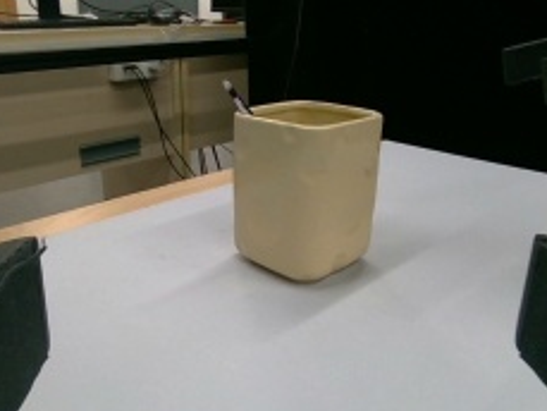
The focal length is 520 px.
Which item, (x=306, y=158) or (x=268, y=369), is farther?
(x=306, y=158)

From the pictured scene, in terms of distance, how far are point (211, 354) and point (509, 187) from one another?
41.1cm

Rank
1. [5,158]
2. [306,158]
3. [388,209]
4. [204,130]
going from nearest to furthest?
1. [306,158]
2. [388,209]
3. [5,158]
4. [204,130]

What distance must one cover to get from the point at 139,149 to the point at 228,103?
364 mm

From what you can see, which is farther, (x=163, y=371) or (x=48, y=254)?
(x=48, y=254)

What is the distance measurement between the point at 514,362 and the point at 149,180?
1653 mm

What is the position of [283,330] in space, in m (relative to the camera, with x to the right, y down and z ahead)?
(0.005, 0.074, 0.306)

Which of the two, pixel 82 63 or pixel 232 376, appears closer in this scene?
pixel 232 376

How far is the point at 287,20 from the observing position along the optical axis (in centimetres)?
146.8

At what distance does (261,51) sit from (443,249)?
1186 mm

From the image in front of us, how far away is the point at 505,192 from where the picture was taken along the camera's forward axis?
55.3 cm

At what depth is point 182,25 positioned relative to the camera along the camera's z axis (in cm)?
157.0

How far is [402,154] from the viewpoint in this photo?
690 mm

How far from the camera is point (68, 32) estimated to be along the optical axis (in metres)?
1.30

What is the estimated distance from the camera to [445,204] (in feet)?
1.69

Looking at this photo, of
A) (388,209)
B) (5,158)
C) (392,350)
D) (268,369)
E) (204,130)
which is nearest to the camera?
(268,369)

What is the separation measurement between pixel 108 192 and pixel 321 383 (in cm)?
199.0

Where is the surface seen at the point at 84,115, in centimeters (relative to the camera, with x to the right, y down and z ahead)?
(-55.4, -26.3, 148.5)

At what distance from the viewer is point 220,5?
7.552 ft

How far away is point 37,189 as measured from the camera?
2271mm

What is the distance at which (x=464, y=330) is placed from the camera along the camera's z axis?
1.025 feet

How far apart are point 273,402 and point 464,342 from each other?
122mm

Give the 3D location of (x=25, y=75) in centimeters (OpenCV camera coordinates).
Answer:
(-66.4, -34.9, 134.0)
